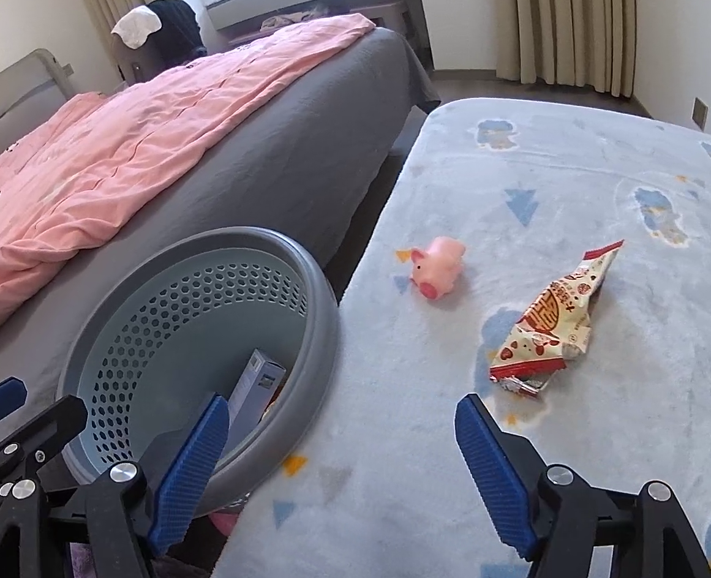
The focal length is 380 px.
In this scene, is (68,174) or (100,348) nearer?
(100,348)

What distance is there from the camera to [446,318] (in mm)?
245

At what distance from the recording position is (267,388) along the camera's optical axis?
1.374 feet

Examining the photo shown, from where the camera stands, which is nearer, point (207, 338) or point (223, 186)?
point (207, 338)

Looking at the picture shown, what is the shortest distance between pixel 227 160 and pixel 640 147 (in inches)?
21.35

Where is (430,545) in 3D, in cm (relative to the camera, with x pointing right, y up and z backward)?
(3.9, -12.7, -15.3)

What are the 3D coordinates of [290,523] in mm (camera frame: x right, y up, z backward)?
(-34, -127, -173)

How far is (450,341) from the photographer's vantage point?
0.23m

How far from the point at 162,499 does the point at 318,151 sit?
0.62 meters

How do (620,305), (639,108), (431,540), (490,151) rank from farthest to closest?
(639,108), (490,151), (620,305), (431,540)

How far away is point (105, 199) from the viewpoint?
0.38 m

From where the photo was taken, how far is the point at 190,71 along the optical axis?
0.80 meters

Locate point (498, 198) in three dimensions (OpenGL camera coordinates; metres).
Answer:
(0.130, 0.083, -0.317)

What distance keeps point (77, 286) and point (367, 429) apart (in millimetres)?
358

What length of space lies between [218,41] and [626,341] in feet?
9.11

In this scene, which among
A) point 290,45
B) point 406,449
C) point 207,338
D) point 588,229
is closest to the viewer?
point 406,449

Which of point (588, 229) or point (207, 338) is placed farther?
point (207, 338)

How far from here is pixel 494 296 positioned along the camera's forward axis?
0.813 ft

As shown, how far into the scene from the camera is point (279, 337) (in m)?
0.42

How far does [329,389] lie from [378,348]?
0.04 metres

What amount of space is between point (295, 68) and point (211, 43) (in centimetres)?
202.0

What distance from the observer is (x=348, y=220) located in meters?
0.73

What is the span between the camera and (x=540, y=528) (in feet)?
0.19
